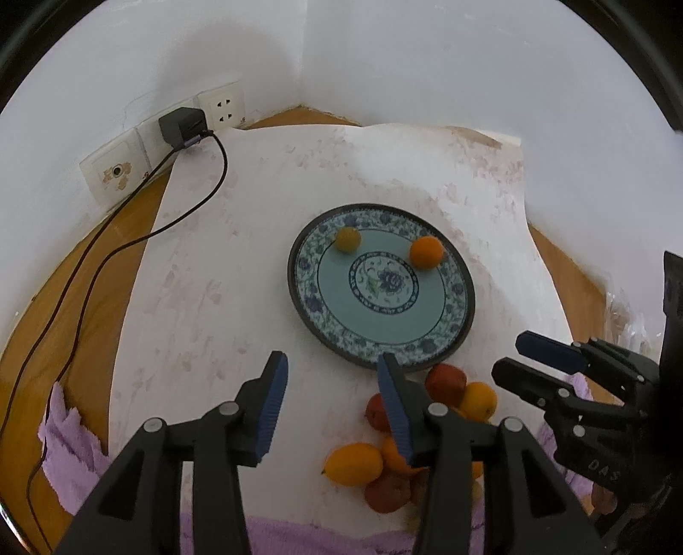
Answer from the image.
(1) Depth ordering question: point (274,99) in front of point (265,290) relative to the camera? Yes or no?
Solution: No.
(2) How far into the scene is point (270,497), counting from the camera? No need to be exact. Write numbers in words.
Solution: Six inches.
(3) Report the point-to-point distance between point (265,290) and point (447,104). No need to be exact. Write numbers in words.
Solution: Fifteen inches.
